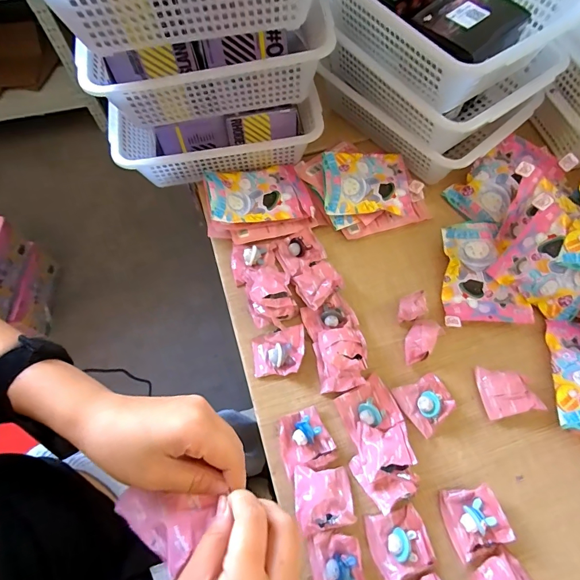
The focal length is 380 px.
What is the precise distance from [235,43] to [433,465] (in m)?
0.626

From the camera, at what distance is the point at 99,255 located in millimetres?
1501

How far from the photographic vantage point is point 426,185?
0.704 meters

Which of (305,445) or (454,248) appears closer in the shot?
(305,445)

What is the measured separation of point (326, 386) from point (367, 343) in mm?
93

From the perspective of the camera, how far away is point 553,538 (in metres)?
0.480

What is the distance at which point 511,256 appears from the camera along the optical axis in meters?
0.573

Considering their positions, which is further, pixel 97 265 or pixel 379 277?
pixel 97 265

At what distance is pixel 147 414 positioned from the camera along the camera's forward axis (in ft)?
0.839

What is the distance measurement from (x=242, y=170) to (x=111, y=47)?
0.269m

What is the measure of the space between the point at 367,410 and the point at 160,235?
1254 millimetres

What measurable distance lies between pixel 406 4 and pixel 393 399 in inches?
23.36

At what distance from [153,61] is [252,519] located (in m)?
0.550

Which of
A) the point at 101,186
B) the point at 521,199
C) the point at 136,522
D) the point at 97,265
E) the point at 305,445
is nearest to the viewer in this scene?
the point at 136,522

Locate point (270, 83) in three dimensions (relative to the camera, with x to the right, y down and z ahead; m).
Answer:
(-0.028, -0.300, 0.552)

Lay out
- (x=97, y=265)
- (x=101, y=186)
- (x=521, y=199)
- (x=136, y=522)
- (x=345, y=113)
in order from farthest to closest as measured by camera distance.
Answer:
(x=101, y=186) > (x=97, y=265) > (x=345, y=113) > (x=521, y=199) > (x=136, y=522)

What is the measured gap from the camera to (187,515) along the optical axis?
0.828ft

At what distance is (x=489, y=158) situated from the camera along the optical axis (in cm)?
67.2

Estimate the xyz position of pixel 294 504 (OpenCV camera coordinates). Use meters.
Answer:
(0.006, 0.274, 0.485)

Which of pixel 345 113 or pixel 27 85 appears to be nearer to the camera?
pixel 345 113

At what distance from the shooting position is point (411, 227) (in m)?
0.668

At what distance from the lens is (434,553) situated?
47.4 centimetres

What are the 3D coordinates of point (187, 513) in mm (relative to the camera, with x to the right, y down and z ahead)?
(-68, 149, 253)
